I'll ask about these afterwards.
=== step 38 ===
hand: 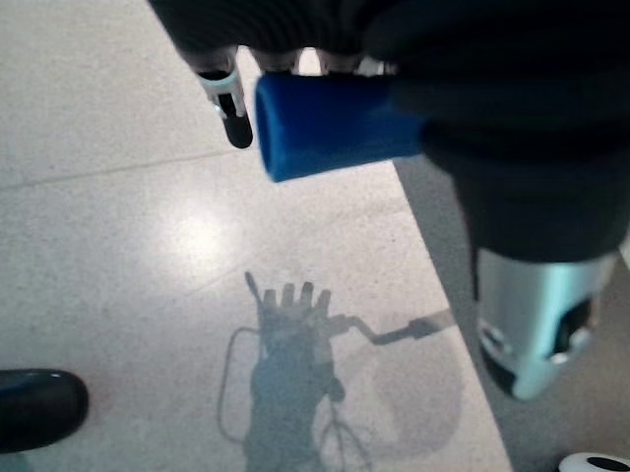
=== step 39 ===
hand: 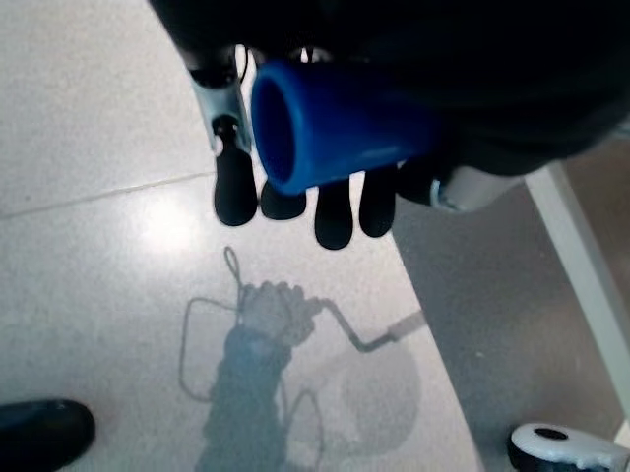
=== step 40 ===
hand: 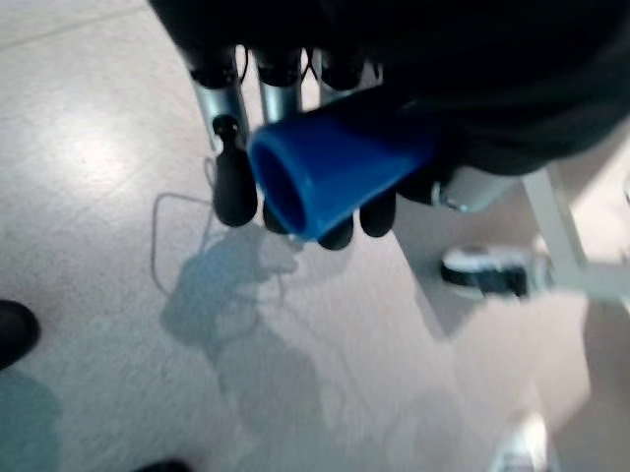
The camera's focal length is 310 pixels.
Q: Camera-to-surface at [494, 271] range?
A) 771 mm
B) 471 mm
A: B
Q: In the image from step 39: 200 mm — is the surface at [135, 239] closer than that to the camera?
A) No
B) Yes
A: A
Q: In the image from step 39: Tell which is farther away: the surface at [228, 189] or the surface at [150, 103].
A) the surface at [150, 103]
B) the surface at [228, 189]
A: A
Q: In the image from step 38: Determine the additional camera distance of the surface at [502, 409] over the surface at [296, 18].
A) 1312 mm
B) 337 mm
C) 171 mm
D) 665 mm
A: B
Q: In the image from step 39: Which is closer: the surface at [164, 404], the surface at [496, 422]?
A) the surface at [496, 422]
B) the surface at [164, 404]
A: B
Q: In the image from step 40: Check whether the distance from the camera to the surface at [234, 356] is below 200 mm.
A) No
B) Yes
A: A
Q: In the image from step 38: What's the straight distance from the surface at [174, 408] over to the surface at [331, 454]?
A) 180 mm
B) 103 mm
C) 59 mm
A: A
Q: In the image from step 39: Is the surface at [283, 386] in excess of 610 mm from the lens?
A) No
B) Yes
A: A
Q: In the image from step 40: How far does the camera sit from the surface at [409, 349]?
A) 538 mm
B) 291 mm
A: A
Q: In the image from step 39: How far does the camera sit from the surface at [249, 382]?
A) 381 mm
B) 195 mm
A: A
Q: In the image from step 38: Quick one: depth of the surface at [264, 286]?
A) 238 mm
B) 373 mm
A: B
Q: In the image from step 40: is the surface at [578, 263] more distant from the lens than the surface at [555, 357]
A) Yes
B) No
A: B
